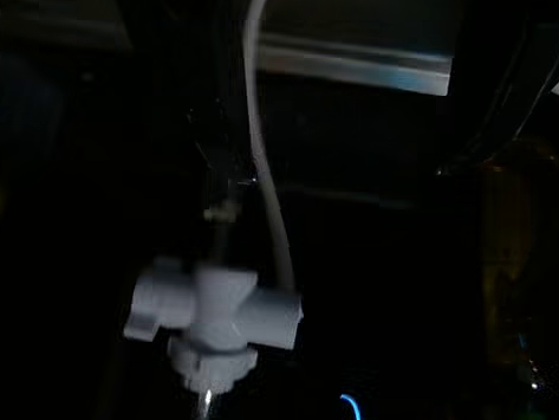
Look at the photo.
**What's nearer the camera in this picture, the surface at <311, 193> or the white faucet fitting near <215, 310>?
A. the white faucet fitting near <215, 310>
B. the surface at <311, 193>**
A. the white faucet fitting near <215, 310>

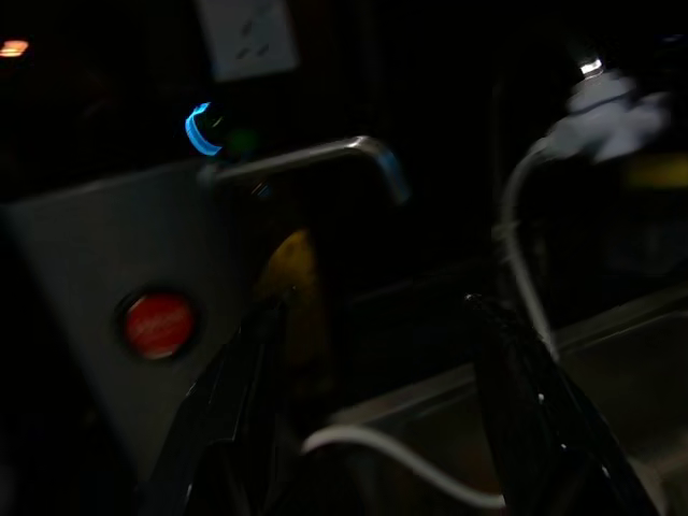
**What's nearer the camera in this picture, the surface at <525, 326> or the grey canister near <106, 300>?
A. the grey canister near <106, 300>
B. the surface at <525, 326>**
B. the surface at <525, 326>

